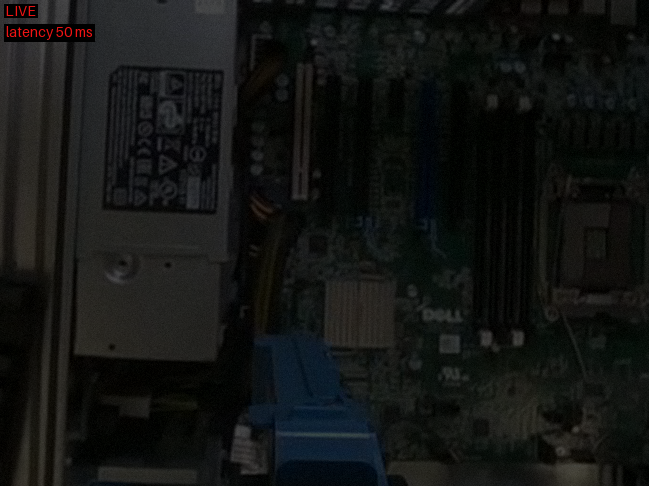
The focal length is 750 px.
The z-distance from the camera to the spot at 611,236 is 20 inches.
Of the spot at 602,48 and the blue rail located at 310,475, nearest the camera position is the blue rail located at 310,475.
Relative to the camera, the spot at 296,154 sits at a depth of 18 inches.
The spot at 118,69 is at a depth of 13 inches.
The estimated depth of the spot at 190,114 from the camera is 13 inches.
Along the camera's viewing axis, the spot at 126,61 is 13 inches out.
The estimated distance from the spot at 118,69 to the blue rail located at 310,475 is 10 inches.
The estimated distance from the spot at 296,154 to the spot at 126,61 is 6 inches.
